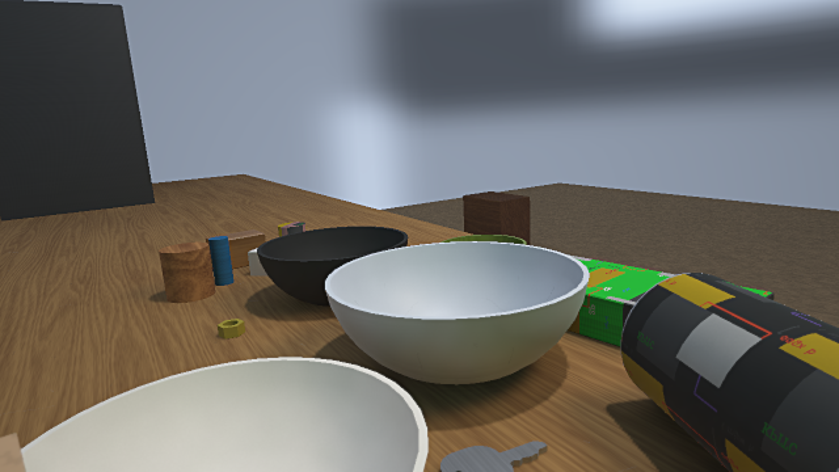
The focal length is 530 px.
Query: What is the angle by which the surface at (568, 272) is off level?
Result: 77 deg.
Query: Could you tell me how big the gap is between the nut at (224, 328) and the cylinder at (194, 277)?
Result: 9.3 cm.
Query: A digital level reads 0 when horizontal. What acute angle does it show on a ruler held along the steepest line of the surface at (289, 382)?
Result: 65 deg.
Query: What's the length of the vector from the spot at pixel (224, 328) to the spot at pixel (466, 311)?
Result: 17.0 cm.
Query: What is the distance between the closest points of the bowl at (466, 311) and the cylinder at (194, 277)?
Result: 18.4 cm.
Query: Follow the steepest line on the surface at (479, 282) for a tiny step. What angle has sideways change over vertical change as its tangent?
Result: 32 deg.
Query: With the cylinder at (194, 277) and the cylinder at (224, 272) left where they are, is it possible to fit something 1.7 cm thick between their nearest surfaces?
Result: Nope.
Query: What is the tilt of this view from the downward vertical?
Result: 78 deg.
